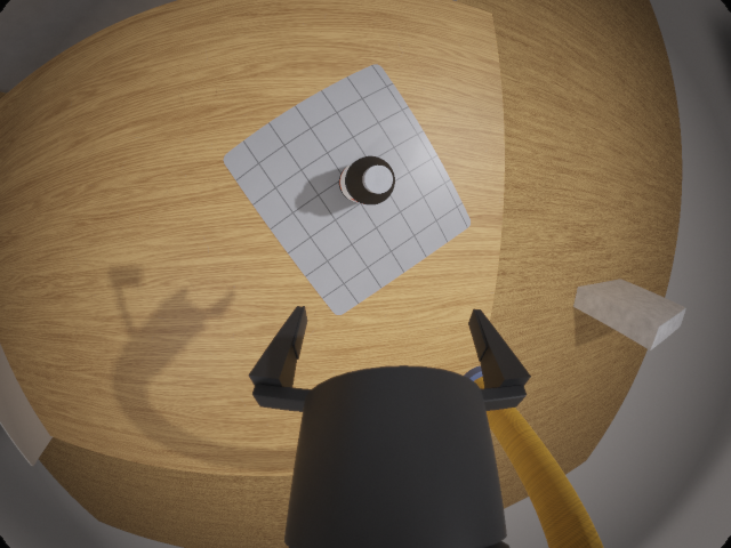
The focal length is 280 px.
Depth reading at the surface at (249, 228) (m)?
0.38 metres.
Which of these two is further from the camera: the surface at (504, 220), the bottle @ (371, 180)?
The surface at (504, 220).
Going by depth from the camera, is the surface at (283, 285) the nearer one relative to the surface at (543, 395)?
Yes.
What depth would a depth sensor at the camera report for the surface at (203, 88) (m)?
0.30 metres.
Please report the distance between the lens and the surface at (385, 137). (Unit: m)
0.38 metres.
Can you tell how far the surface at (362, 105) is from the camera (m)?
0.36 metres.
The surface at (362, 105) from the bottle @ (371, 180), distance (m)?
0.17 metres.
